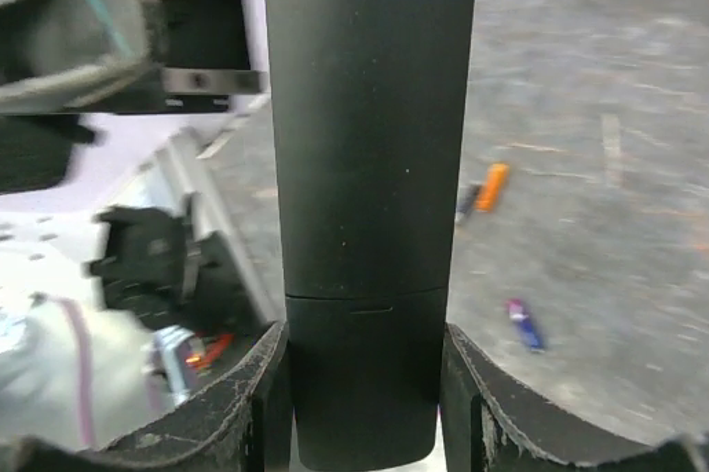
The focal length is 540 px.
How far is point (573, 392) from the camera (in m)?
0.358
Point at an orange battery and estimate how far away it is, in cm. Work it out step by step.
Position in the image: (497, 172)
Edge pixels: (482, 210), (502, 163)
Size in pixels = √((502 − 482)² + (210 − 163)²) = 51 px
True size ≈ 4.4 cm
Distance = focal length × true size / size in pixels = 540 × 4.4 / 51 = 46.6 cm
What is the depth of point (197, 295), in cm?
47.1
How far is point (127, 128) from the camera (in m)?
0.689
